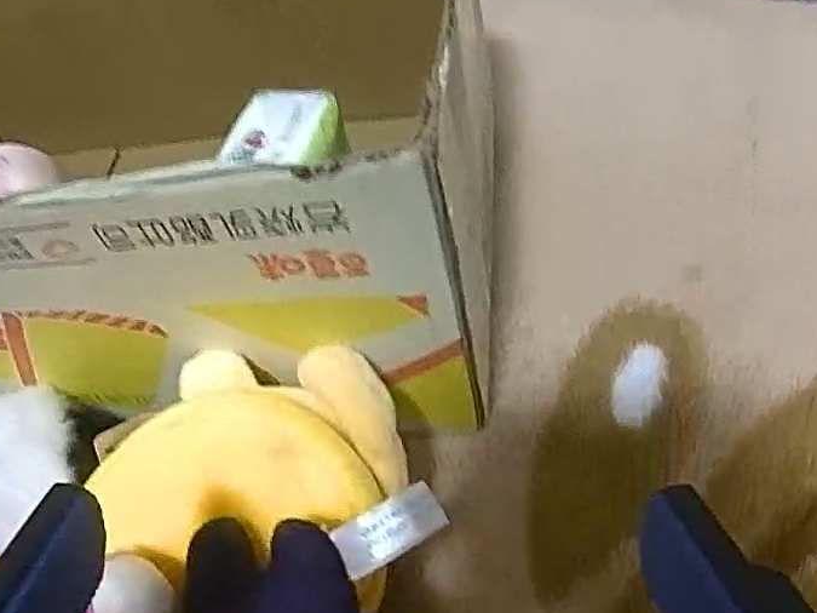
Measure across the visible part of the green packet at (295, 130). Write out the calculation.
Real span ≈ 3.1 cm
Edge pixels: (230, 130), (345, 130)
Span in pixels = 345 − 230 = 115 px
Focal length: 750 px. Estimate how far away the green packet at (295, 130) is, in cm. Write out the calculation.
Depth = focal length × real span / span in pixels = 750 × 3.1 / 115 = 20.2 cm
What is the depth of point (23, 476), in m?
0.19
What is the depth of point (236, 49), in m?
0.28
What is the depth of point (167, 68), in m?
0.29
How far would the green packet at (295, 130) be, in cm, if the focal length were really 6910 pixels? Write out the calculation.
Depth = focal length × real span / span in pixels = 6910 × 3.1 / 115 = 186.3 cm
